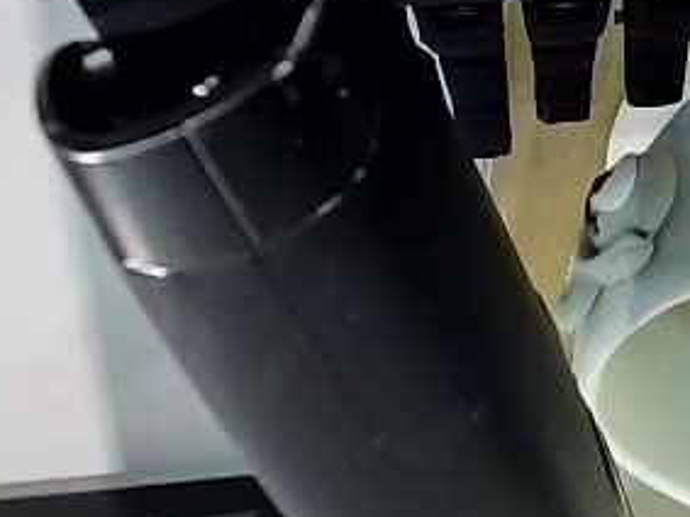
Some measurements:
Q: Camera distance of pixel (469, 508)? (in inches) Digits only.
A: 3.1
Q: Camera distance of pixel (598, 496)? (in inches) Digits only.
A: 3.5
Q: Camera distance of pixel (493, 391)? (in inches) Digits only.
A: 2.9
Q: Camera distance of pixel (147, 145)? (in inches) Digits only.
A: 2.2
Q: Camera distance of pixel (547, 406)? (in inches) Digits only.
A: 3.1
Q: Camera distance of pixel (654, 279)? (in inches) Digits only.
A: 4.8
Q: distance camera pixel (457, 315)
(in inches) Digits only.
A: 2.7
